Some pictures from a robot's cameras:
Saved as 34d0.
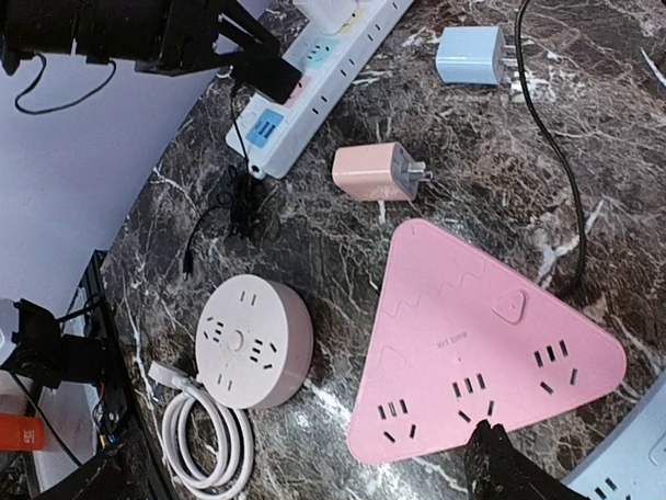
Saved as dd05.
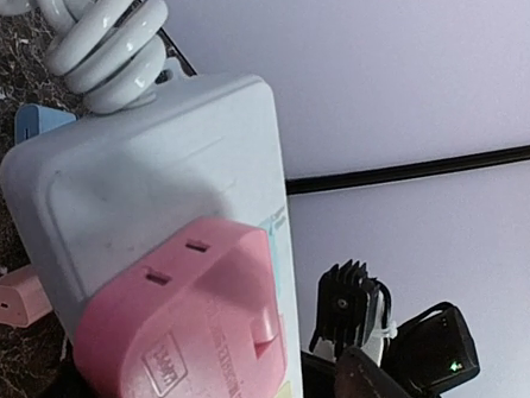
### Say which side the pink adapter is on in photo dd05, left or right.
Left.

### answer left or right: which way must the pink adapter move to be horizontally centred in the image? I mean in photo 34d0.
Left.

